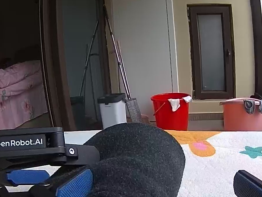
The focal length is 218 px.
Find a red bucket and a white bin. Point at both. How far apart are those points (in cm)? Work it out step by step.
Red bucket: pixel (170, 112), depth ≈ 178.9 cm
White bin: pixel (112, 108), depth ≈ 168.6 cm
Offset across the image ≈ 46.5 cm
Depth offset = 178.9 - 168.6 = 10.3 cm
Distance = sqrt(offset across the image^2 + depth offset^2) = sqrt(46.5^2 + 10.3^2) = 47.6 cm
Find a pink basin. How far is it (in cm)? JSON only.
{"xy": [244, 115], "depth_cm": 144.2}
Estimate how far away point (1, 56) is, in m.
2.022
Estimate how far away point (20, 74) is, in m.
1.542
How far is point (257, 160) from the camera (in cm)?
31.0
